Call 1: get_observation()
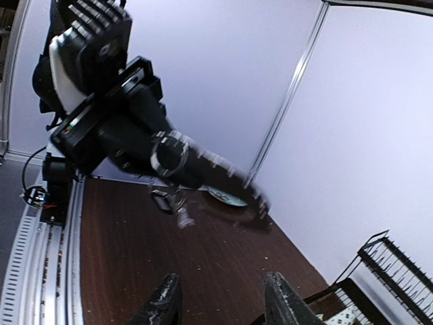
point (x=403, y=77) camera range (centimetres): 51.3
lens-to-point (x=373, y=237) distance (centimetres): 54.0
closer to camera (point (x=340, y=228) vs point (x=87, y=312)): point (x=87, y=312)
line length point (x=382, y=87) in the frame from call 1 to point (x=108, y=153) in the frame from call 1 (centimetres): 77.5
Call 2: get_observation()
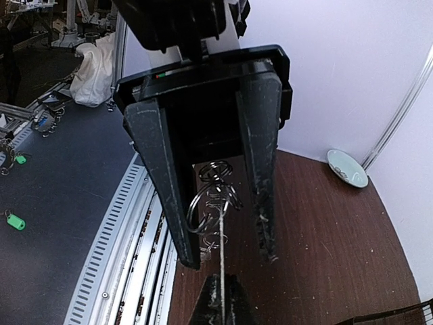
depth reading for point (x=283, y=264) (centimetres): 43.6
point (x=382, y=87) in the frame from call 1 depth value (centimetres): 58.4
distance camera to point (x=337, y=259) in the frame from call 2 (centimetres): 47.3
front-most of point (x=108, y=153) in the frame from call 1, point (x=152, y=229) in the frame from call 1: point (x=108, y=153) in the frame from call 1
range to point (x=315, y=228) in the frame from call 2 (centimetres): 53.1
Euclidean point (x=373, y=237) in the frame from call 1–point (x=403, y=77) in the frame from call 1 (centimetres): 49.5
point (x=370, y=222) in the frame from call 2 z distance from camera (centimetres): 60.5
